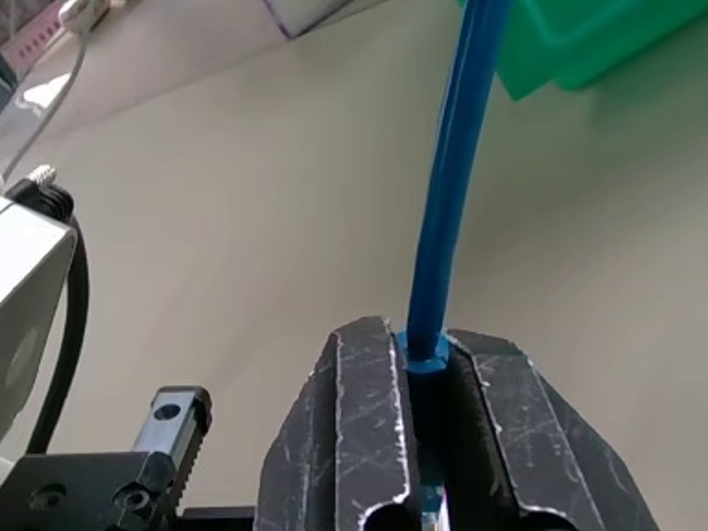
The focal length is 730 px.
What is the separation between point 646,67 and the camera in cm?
20.2

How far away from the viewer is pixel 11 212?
0.10 meters

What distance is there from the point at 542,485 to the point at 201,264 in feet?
0.77

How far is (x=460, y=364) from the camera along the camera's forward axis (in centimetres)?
8.5

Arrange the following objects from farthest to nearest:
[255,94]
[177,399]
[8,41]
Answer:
1. [8,41]
2. [255,94]
3. [177,399]

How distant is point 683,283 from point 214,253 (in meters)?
0.18

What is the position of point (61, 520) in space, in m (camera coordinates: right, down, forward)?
(-0.046, 0.040, 0.112)

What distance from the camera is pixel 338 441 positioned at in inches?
2.72

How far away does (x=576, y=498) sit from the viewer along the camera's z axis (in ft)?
0.21

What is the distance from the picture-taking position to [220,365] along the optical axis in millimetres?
236

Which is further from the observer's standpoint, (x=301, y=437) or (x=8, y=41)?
(x=8, y=41)

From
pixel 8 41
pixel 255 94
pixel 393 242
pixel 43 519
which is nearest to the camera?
pixel 43 519

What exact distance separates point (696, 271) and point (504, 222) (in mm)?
57

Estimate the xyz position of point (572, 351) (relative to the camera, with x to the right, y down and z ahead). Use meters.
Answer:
(0.047, 0.019, 0.159)

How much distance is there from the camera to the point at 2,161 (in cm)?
61.1

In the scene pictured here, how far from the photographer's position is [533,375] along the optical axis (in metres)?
0.08

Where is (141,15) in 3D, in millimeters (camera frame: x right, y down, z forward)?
(-172, -199, 608)

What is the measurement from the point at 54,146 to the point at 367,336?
0.51 m

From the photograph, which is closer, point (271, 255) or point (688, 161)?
point (688, 161)

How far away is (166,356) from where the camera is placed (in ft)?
0.85

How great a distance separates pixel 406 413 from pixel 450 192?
0.02 m
